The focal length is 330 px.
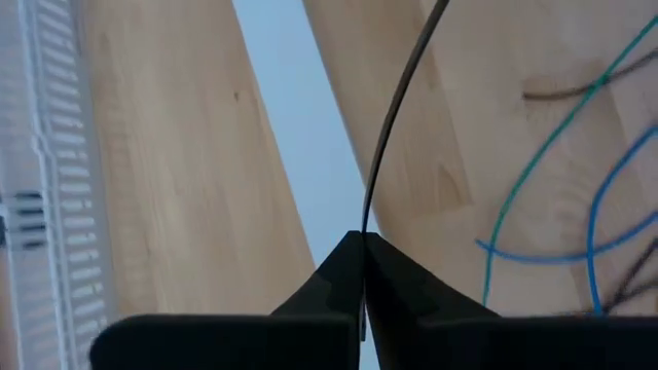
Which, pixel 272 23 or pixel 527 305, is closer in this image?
pixel 527 305

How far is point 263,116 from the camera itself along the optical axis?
9.80 inches

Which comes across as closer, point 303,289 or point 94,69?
point 303,289

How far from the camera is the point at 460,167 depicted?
0.21 metres

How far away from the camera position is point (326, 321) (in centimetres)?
3.5

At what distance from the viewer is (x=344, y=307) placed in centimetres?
6.0

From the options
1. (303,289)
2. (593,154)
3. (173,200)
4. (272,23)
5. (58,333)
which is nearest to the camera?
(303,289)

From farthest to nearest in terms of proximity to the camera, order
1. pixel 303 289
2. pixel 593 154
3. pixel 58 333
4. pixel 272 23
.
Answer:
pixel 58 333 → pixel 272 23 → pixel 593 154 → pixel 303 289

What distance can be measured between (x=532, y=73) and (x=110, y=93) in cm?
32.9

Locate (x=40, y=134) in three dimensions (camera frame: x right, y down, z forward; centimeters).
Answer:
(-22.5, -4.2, 25.5)

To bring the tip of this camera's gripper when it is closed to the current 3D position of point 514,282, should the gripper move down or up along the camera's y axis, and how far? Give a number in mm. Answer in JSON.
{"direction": "down", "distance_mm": 38}

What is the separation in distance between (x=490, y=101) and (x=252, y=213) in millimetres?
180

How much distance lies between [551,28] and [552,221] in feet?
0.38

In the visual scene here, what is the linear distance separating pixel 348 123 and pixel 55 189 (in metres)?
0.24

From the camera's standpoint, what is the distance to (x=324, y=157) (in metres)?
0.23

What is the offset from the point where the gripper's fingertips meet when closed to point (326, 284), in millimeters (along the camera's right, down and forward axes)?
(-11, 1, -40)

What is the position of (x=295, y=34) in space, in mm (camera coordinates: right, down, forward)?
(-26, -111, 239)

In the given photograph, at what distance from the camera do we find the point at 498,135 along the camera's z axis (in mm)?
206

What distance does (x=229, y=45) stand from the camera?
258mm

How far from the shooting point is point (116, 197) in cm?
28.6

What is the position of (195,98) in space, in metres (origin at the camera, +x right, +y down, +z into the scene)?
(-0.109, -0.072, 0.266)

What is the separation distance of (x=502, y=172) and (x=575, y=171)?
4.0 cm

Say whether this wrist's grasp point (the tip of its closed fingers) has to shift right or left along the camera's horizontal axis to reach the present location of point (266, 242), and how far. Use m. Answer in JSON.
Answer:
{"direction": "left", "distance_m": 0.058}

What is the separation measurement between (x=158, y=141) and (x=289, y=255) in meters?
0.15

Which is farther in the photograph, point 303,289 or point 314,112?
point 314,112

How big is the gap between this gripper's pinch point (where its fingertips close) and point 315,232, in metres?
0.13

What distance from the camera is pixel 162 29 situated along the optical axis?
27.6 cm
